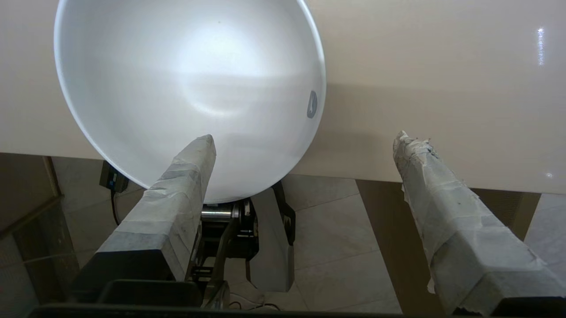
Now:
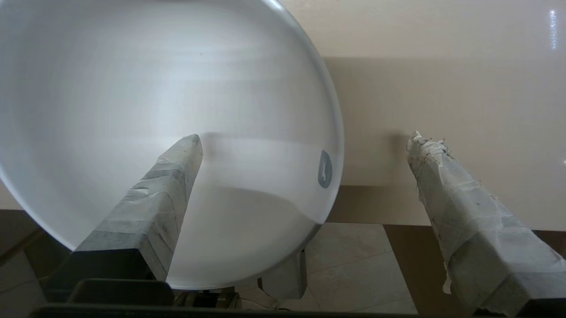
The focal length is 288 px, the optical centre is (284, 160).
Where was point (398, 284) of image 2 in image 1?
[383, 283]
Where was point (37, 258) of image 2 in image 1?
[27, 244]
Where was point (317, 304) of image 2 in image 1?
[303, 301]
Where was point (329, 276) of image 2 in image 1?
[316, 273]
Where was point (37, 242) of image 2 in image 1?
[27, 227]
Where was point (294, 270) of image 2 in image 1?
[282, 263]
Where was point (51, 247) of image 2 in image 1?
[41, 234]
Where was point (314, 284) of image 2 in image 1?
[301, 281]
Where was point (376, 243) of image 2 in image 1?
[363, 242]
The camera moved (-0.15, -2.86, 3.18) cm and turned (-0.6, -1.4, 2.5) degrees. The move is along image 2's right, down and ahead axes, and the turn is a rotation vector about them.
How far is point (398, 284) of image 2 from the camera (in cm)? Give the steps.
In image 1: (383, 283)
Lens distortion: small
With the camera's turn undone = (383, 283) rotated by (0.6, 1.4, -2.5) degrees = (396, 276)
Disparity in y = 276 − 284 = -8 px, too small to triangulate
Depth by eye ≈ 146.1 cm
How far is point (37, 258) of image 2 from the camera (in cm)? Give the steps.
In image 1: (27, 244)
Lens distortion: small
With the camera's turn undone = (27, 244) rotated by (0.6, 1.4, -2.5) degrees = (44, 250)
Disparity in y = 250 − 258 = -8 px, too small to triangulate
Depth by eye ≈ 124.9 cm
